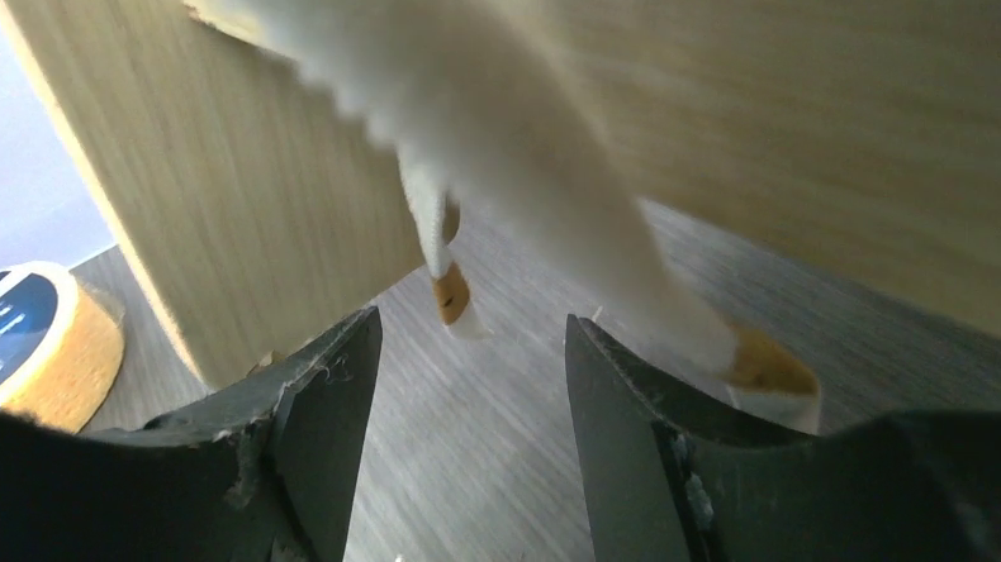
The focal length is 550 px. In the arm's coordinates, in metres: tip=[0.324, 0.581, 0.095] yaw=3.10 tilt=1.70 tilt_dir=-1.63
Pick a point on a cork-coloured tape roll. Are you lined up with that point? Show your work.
Cork-coloured tape roll: pixel (32, 337)
Going straight down, the gripper lands at: (509, 449)
Gap right in the image ≈ -0.196 m
Gap up in the image ≈ 0.046 m
Image right, in the arm's axes = (cos(yaw), sin(yaw)) = (cos(3.10), sin(3.10)) = (-0.999, 0.042)
Image up, in the arm's axes = (-sin(yaw), cos(yaw)) = (-0.042, -0.999)
Move = gap right · image right + gap up · image up = -0.196 · (-0.999, 0.042) + 0.046 · (-0.042, -0.999) = (0.194, -0.054) m
Goal = tip + move = (0.324, 0.581) + (0.194, -0.054) = (0.518, 0.527) m
Distance to move = √(0.194² + (-0.054)²) = 0.201 m
Lined up (within 0.02 m)? 0.201 ≥ 0.02, so no
